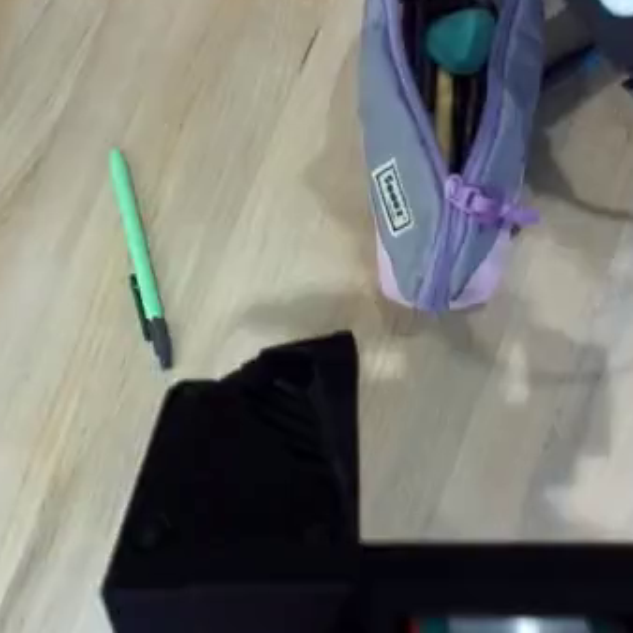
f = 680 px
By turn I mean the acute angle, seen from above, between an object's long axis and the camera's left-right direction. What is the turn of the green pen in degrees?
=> Roughly 75 deg
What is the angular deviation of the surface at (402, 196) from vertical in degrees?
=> Roughly 32 deg
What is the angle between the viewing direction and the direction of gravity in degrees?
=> Roughly 7 deg
